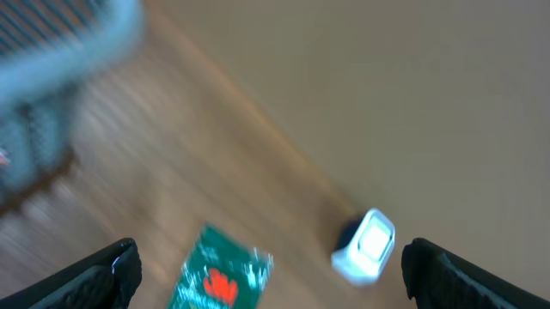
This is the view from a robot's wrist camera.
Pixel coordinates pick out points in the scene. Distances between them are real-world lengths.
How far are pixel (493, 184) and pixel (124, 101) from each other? ~64.0 centimetres
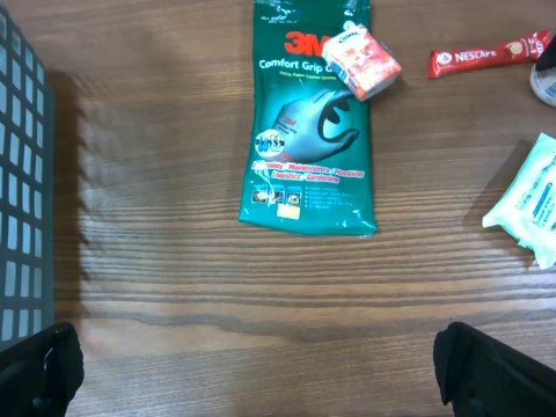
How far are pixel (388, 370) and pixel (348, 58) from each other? ~32.0 centimetres
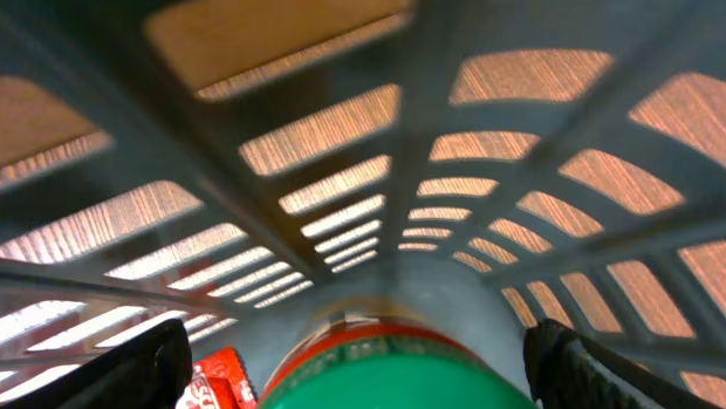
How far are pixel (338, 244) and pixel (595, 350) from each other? ~7.8 centimetres
